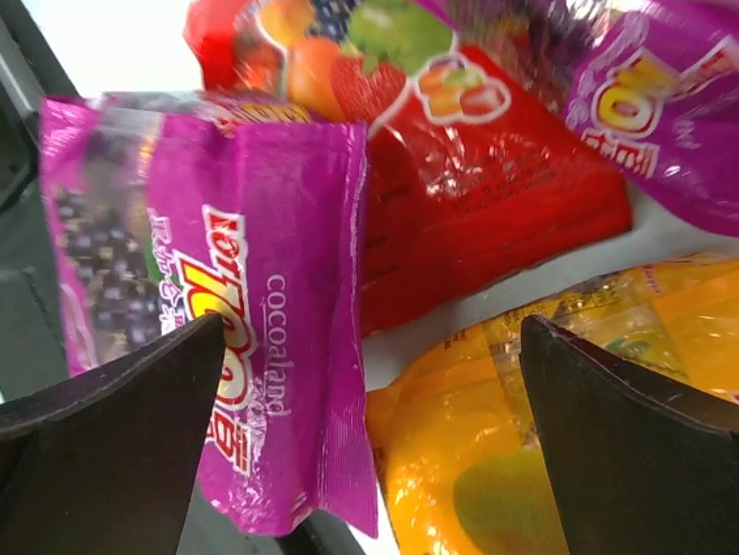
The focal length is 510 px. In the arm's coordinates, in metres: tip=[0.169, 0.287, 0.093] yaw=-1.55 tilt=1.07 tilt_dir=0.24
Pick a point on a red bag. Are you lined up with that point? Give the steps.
Red bag: at (486, 190)
Where the gripper would land, going straight down: (366, 318)
Offset right in the image: about 0.032 m
Offset up in the image: about 0.042 m
Image right, in the arm's axes = (cos(yaw), sin(yaw)) = (cos(-1.55), sin(-1.55)) = (0.021, -1.000)
Image up, in the arm's axes = (-sin(yaw), cos(yaw)) = (1.000, 0.021)
Move = offset right * image right + offset up * image up = 0.032 * (0.021, -1.000) + 0.042 * (1.000, 0.021) = (0.043, -0.031) m
New position = tip + move = (0.169, 0.287) + (0.043, -0.031) = (0.212, 0.256) m
Length of the move = sqrt(0.043^2 + (-0.031)^2) = 0.053 m
Lined up (within 0.02 m)? 0.053 >= 0.02, so no
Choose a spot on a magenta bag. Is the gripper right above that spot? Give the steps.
Magenta bag: at (180, 220)
Where the gripper would land, going straight down: (366, 318)
Offset right in the image: about -0.045 m
Offset up in the image: about 0.028 m
Image right, in the arm's axes = (cos(yaw), sin(yaw)) = (cos(-1.55), sin(-1.55)) = (0.021, -1.000)
Image up, in the arm's axes = (-sin(yaw), cos(yaw)) = (1.000, 0.021)
Move = offset right * image right + offset up * image up = -0.045 * (0.021, -1.000) + 0.028 * (1.000, 0.021) = (0.027, 0.046) m
New position = tip + move = (0.169, 0.287) + (0.027, 0.046) = (0.196, 0.333) m
Length of the move = sqrt(0.027^2 + 0.046^2) = 0.053 m
Lined up (within 0.02 m)? 0.053 >= 0.02, so no
